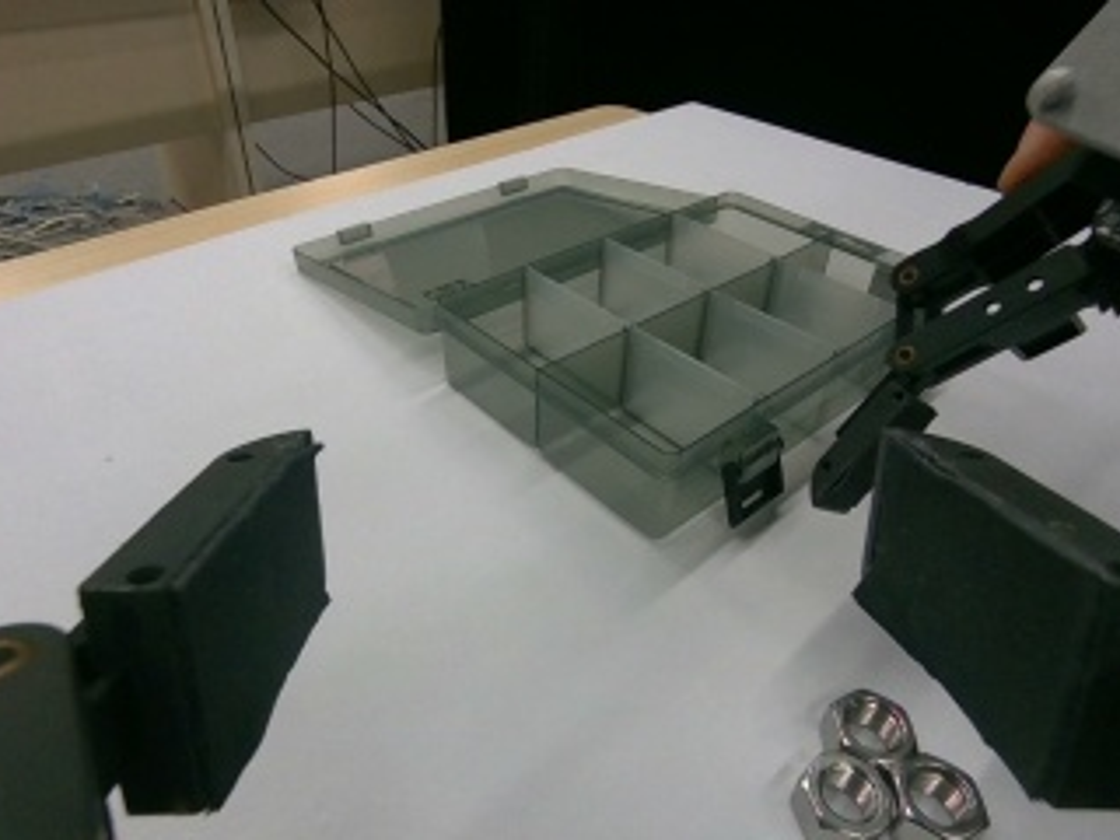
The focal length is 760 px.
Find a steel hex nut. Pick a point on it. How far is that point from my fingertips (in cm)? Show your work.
Where the fingertips would meet: at (599, 470), depth ≈ 11.4 cm
Steel hex nut: at (866, 726), depth ≈ 20.1 cm
Ahead = object depth − fingertip depth = 20.1 − 11.4 = 8.7 cm
Right of the fingertips ≈ 7.9 cm
Down from the fingertips ≈ 7.4 cm
Total distance = √(ahead² + right² + down²) = √(8.7² + 7.9² + 7.4²) = 13.9 cm
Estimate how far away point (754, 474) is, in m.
0.258
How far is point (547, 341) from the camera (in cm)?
34.2
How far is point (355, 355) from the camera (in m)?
0.352
